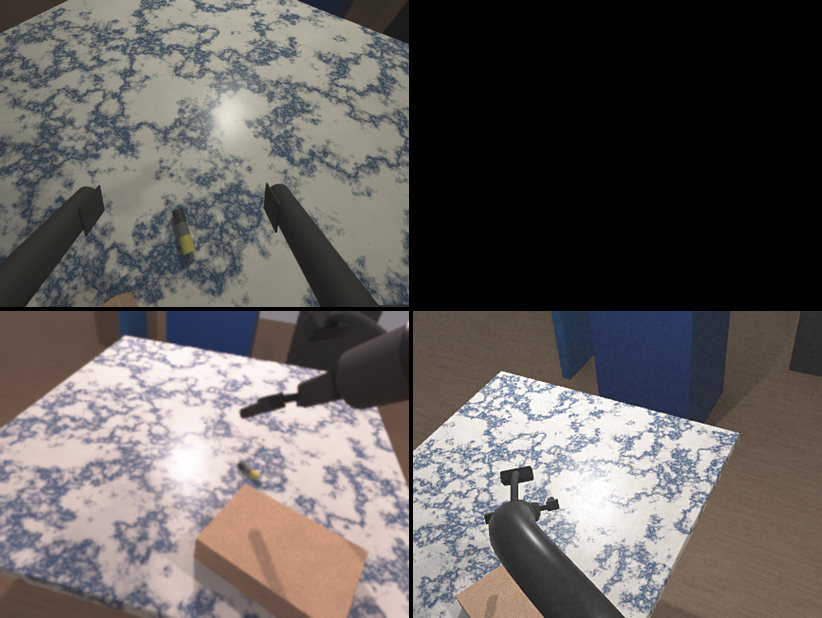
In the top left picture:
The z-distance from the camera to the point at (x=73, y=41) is 0.427 m.
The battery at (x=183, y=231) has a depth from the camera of 0.252 m.
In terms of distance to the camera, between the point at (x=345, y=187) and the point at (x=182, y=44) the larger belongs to the point at (x=182, y=44).
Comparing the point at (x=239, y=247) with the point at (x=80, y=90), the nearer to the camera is the point at (x=239, y=247).
